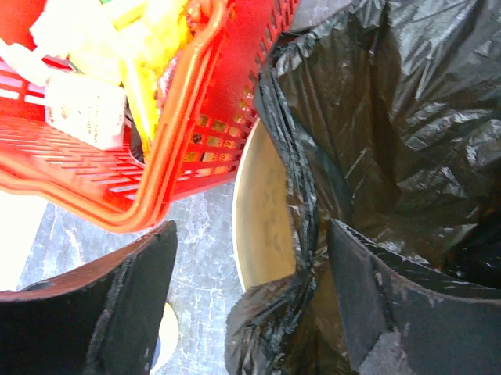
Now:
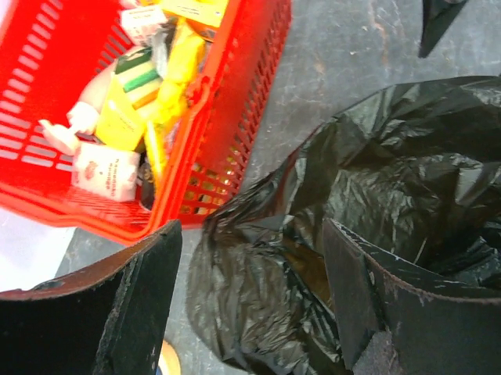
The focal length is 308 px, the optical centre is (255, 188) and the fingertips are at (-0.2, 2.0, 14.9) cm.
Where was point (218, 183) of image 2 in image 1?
[226, 135]
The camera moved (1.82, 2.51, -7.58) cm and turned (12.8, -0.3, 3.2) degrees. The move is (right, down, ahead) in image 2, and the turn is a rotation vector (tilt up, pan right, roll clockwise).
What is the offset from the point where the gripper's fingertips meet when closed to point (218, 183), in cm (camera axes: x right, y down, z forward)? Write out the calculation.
In image 1: (226, 135)
Lens distortion: small
Without the rotation = (226, 135) rotated by (-12.8, 0.3, -3.2) degrees = (227, 206)
Disparity in y = 206 - 183 = 23 px
Pixels from centre = 206 - 188 = 18 px
Depth = (focal length * move down - pixels from centre * move ahead) / disparity = (308 * 2.51 - 18 * (-7.58)) / 23 = (773.08 - (-136.44)) / 23 = 909.52 / 23 = 39.5 cm
Right of the camera = (x - centre x) * depth / focal length = (218 - 255) * 39.5 / 308 = -4.7 cm
Down from the camera = (y - centre y) * depth / focal length = (183 - 188) * 39.5 / 308 = -0.6 cm
From the fingertips = (right, down, depth) - fingertips = (-4.7, -0.6, 39.5) - (-0.2, 2.0, 14.9) = (-4.5, -2.6, 24.6) cm
Would closing now pinch that exact spot? no
